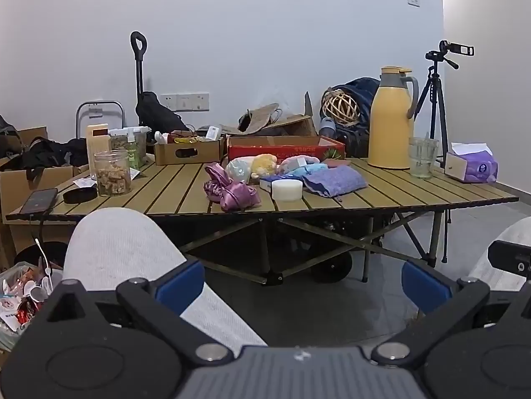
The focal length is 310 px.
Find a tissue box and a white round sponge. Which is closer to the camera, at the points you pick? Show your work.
Tissue box: pixel (473, 165), depth ~ 73.7 cm
White round sponge: pixel (288, 189), depth ~ 58.9 cm
Compare the depths: 58.9 < 73.7
Closer to the camera: white round sponge
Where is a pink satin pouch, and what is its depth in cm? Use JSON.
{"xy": [230, 190], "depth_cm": 51.0}
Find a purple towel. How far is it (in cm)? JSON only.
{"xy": [335, 182], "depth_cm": 63.1}
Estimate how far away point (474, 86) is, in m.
2.57
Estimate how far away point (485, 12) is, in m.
2.28
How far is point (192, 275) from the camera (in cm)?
11.9
